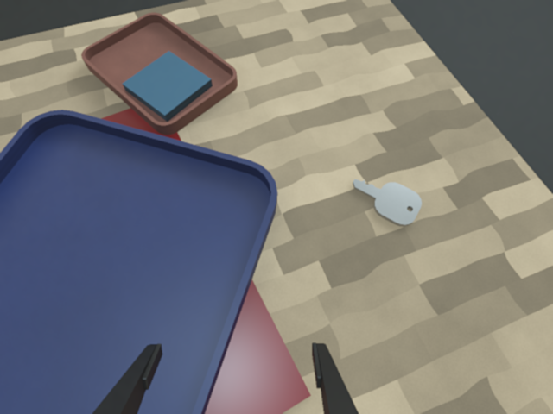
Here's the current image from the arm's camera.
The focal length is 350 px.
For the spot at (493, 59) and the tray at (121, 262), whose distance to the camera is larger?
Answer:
spot at (493, 59)
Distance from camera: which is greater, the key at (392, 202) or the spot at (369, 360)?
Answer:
key at (392, 202)
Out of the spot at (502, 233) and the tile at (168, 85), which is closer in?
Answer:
spot at (502, 233)
